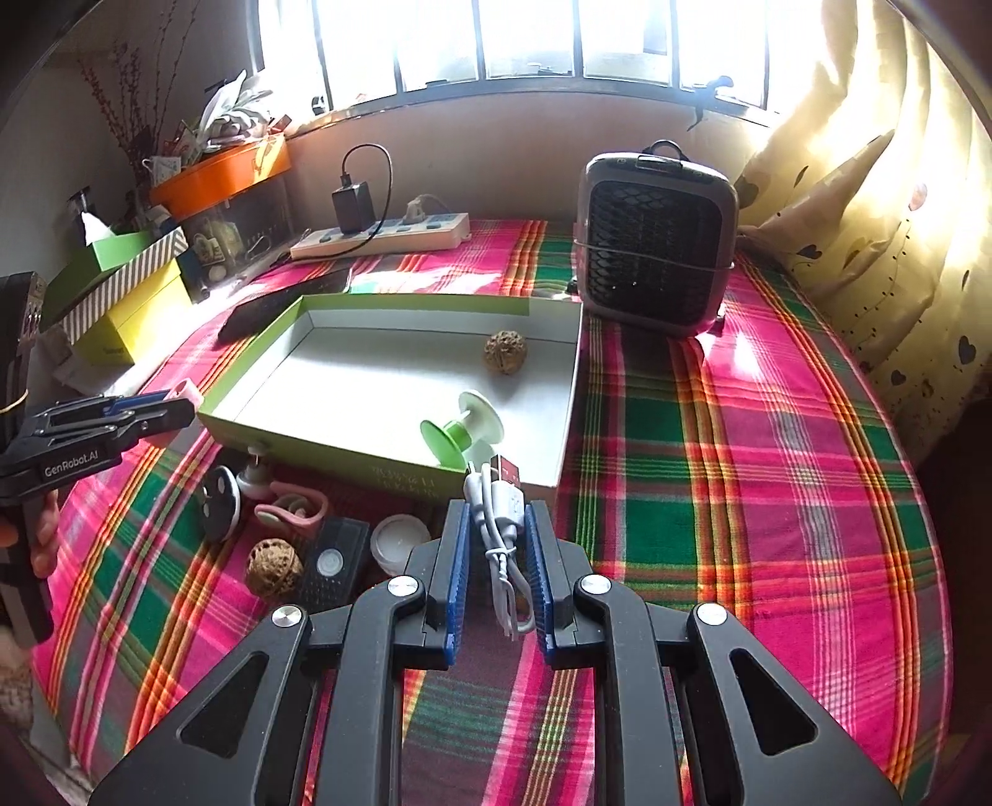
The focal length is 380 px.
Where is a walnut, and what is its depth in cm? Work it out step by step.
Pixel: (504, 354)
Endpoints: (499, 372), (511, 330)
Size in pixels = √((511 − 499)² + (372 − 330)²) = 44 px
Actual size ≈ 2.8 cm
Depth = focal length × actual size / size in pixels = 380 × 2.8 / 44 = 24.2 cm
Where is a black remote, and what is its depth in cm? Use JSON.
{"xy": [339, 555], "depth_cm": 14.9}
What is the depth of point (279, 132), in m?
0.443
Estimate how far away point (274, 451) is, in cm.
19.9
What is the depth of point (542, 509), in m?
0.114
